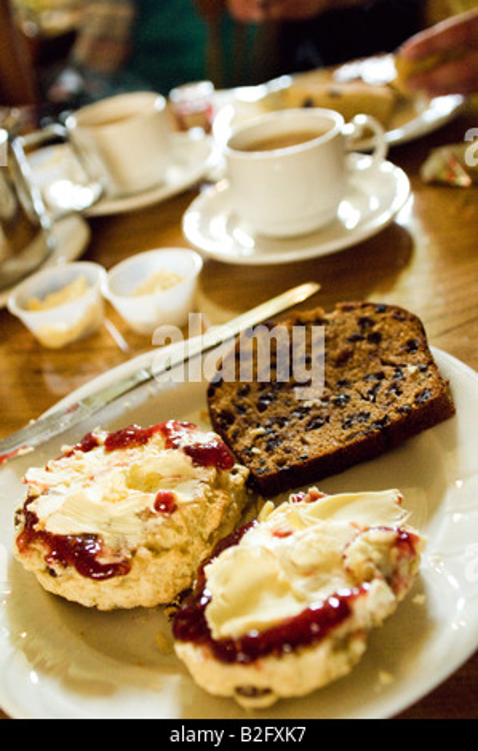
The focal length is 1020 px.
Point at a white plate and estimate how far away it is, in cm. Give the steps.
Pixel: (334, 237)
Endpoints: (189, 240), (405, 202)
Apparent size = √((405 − 189)² + (240 − 202)²) = 219 px
Physical size ≈ 14.6 cm
Depth = focal length × physical size / apparent size = 1020 × 14.6 / 219 = 68.0 cm
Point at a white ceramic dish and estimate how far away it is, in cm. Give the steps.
Pixel: (395, 135)
Endpoints: (219, 109), (456, 115)
Apparent size = √((456 − 219)² + (115 − 109)²) = 237 px
Physical size ≈ 18.2 cm
Depth = focal length × physical size / apparent size = 1020 × 18.2 / 237 = 78.3 cm
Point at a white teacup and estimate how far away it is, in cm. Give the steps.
Pixel: (294, 168)
Endpoints: (232, 205), (376, 122)
Apparent size = √((376 − 232)² + (205 − 122)²) = 166 px
Physical size ≈ 10.6 cm
Depth = focal length × physical size / apparent size = 1020 × 10.6 / 166 = 65.1 cm
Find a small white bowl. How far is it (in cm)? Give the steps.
Pixel: (64, 312)
Endpoints: (19, 318), (101, 288)
Apparent size = √((101 − 19)² + (318 − 288)²) = 87 px
Physical size ≈ 5.6 cm
Depth = focal length × physical size / apparent size = 1020 × 5.6 / 87 = 65.7 cm
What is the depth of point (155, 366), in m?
0.569
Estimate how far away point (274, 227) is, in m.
0.659
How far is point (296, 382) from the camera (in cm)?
54.6
